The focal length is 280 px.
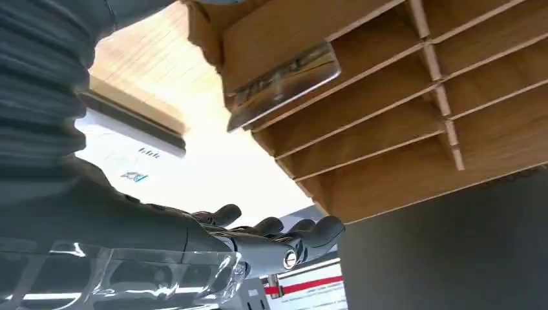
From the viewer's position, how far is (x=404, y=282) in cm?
24.1

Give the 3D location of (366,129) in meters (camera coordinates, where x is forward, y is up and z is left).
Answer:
(0.185, 0.018, -0.061)

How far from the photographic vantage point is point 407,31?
0.453ft

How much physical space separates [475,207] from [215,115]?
0.257 metres

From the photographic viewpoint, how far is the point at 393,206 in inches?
8.15

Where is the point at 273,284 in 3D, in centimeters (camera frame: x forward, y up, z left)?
(194.8, -89.2, 0.6)

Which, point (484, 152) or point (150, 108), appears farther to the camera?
point (150, 108)

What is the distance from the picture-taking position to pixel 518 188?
22.5cm

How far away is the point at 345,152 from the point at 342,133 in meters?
0.015

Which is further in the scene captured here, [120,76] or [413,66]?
[120,76]

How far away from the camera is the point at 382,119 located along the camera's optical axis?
0.182m

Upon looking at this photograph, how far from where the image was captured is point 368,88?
0.166m

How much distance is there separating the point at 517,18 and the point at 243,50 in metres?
0.139

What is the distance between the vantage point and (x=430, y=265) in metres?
0.236

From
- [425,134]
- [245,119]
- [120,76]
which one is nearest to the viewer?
[245,119]

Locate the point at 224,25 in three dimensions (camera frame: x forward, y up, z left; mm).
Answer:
(173, 82, 31)

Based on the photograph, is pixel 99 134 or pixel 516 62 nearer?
pixel 516 62

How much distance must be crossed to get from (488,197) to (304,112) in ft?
0.586

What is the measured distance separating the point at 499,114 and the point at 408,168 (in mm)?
70

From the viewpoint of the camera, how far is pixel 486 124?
19.5cm

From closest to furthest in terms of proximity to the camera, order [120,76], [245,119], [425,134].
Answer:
[245,119] < [425,134] < [120,76]

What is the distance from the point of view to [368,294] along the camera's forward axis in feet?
0.837

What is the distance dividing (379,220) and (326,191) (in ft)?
0.259
